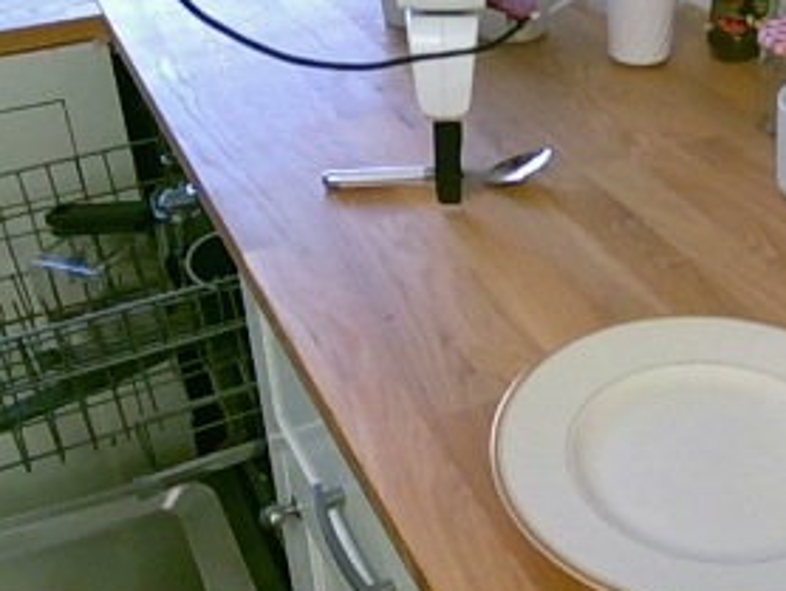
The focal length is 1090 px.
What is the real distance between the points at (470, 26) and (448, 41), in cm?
1.9
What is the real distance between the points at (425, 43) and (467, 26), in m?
0.032
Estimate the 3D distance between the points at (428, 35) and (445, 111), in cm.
5.6
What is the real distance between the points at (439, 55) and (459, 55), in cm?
1.4
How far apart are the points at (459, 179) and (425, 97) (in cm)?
10.7
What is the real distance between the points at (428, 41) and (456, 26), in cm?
2.2
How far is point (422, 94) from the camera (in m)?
0.788
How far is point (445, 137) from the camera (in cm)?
85.2
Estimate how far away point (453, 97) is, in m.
0.789
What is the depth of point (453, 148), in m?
0.859
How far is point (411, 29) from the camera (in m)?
0.772
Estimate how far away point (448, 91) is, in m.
0.787
